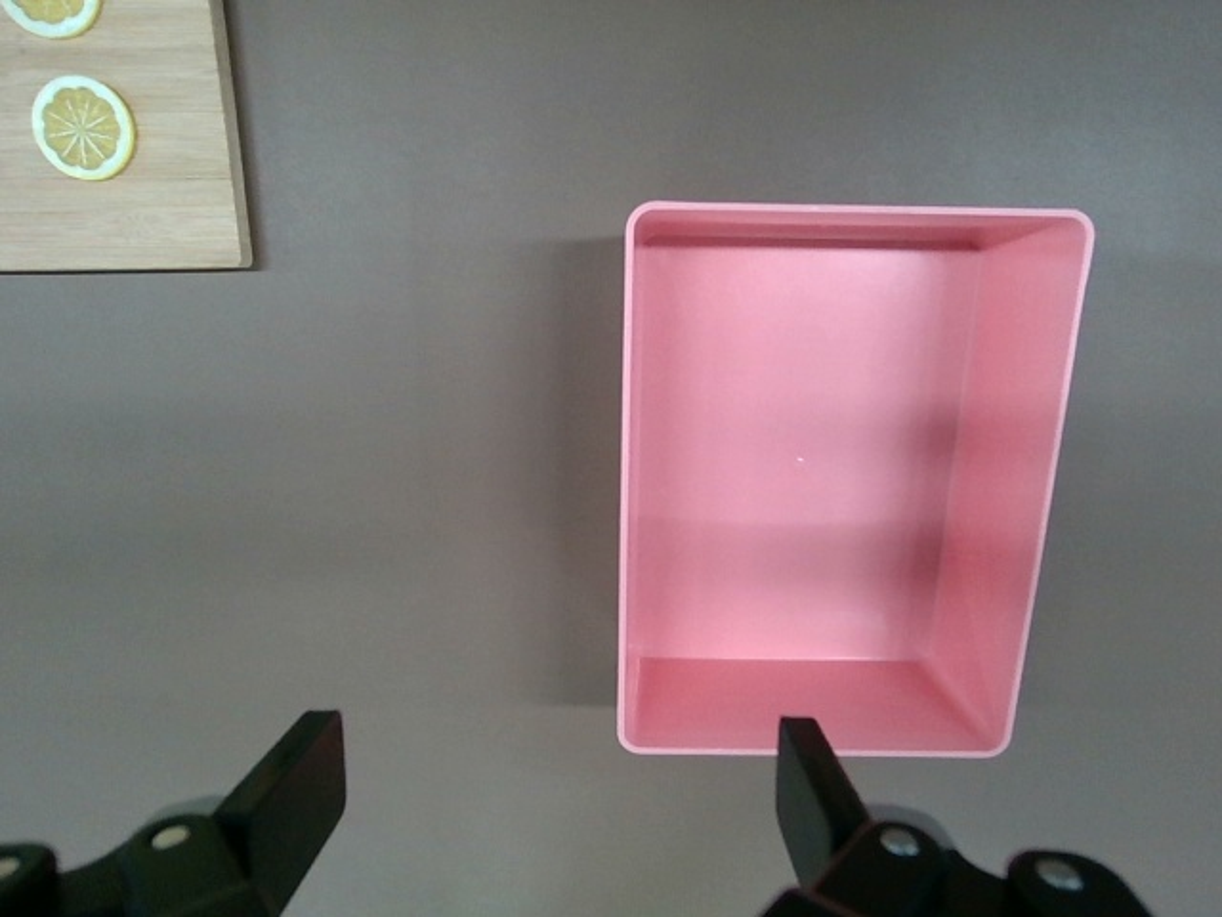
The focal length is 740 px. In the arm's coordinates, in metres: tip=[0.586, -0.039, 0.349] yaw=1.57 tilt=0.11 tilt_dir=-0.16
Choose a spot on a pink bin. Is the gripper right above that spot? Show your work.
Pink bin: at (846, 373)
Spot straight below the gripper: (603, 437)
Offset right in the picture: about 0.163 m
Offset up in the picture: about 0.042 m
Picture right, in the arm's axes = (cos(yaw), sin(yaw)) = (cos(1.57), sin(1.57)) = (0.001, 1.000)
Picture up, in the arm's axes = (-sin(yaw), cos(yaw)) = (-1.000, 0.001)
Move = offset right * picture right + offset up * picture up = 0.163 * (0.001, 1.000) + 0.042 * (-1.000, 0.001) = (-0.042, 0.163) m
Goal = tip + move = (0.586, -0.039) + (-0.042, 0.163) = (0.544, 0.124) m
Length of the move = sqrt((-0.042)^2 + 0.163^2) = 0.168 m
Lined up (within 0.02 m)? 0.168 >= 0.02, so no
